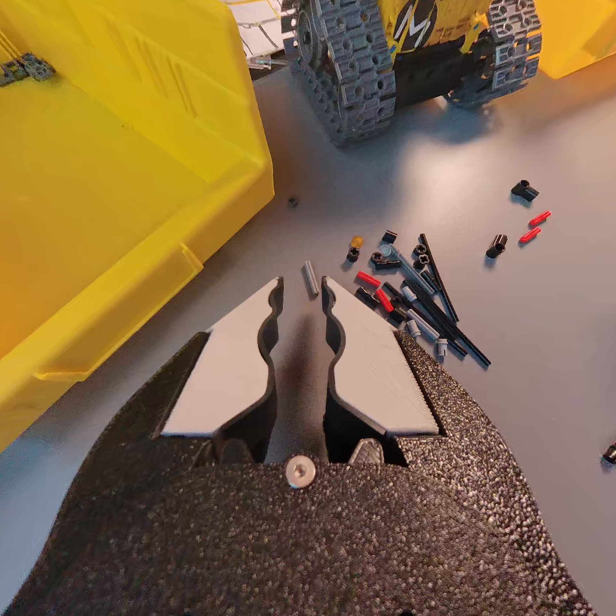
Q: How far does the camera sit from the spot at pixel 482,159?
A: ~8.0 inches
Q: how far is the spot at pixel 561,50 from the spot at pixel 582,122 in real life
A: ~2.4 inches
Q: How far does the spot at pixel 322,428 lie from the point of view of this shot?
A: ~5.7 inches
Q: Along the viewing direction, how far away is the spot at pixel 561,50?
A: ~8.5 inches
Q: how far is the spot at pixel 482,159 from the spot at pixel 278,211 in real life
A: ~6.6 inches
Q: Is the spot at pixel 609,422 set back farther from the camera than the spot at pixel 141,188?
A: No
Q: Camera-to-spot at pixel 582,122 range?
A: ~8.5 inches
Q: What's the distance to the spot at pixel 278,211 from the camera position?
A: ~7.4 inches
